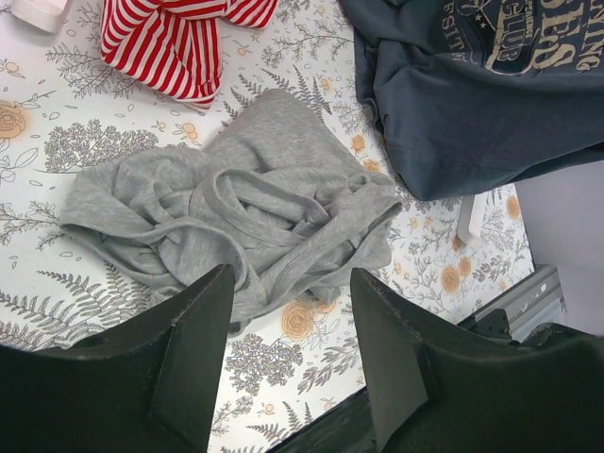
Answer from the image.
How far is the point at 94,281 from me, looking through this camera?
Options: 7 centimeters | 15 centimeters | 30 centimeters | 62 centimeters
30 centimeters
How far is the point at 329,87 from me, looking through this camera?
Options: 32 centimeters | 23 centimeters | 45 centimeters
45 centimeters
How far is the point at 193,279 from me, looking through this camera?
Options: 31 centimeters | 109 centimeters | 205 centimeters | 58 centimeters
31 centimeters
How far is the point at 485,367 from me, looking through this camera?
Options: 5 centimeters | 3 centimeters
5 centimeters
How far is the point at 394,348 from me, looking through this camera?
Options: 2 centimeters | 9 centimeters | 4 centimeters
9 centimeters
